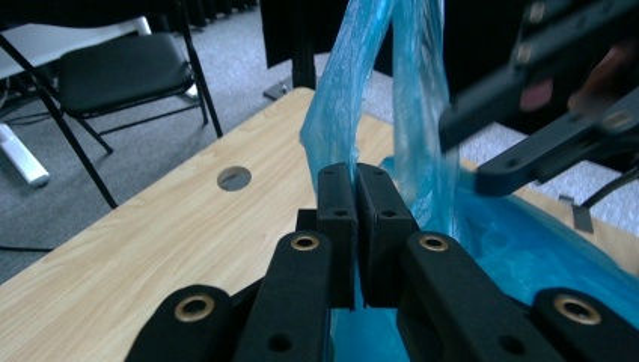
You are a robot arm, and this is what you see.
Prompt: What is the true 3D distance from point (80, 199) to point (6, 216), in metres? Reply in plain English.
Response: From point (80, 199) to point (6, 216) it is 0.243 m.

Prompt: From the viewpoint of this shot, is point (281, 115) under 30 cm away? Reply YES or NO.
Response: NO

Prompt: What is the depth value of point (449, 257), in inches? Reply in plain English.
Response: The z-distance from the camera to point (449, 257) is 2.6 in.

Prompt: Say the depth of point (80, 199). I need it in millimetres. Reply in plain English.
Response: From where the picture was taken, point (80, 199) is about 1232 mm away.

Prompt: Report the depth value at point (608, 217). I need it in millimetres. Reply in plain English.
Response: In this image, the depth of point (608, 217) is roughly 1161 mm.

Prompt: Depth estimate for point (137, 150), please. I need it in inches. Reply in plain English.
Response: Measured from the camera, point (137, 150) is 55.8 in away.

